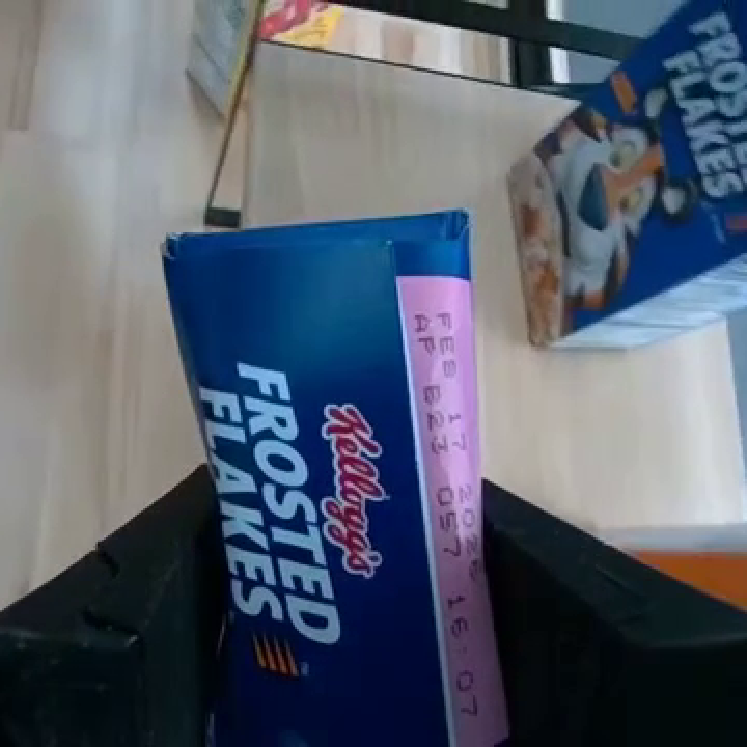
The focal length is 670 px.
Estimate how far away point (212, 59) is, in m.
0.373
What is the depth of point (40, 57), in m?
0.389
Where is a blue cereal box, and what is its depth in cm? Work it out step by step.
Location: (324, 310)
Opposite edges: (219, 498), (480, 478)
Size in the image = sqrt((480 - 219)^2 + (498 - 478)^2) = 262 px
Physical size ≈ 3.1 cm
Depth = focal length * physical size / size in the image = 670 * 3.1 / 262 = 7.9 cm
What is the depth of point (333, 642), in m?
0.079
